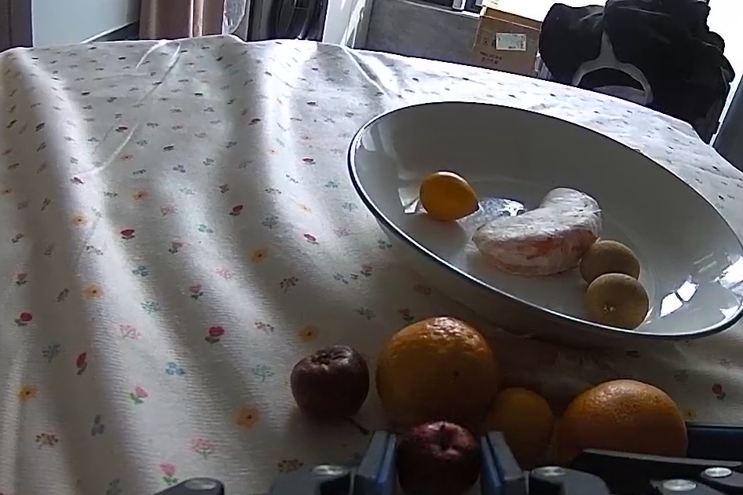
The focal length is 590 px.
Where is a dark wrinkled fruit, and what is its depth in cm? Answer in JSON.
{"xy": [331, 379], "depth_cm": 18.0}
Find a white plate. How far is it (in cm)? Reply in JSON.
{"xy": [510, 152], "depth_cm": 34.2}
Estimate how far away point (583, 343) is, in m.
0.21
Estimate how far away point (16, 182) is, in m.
0.25
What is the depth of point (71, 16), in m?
0.79
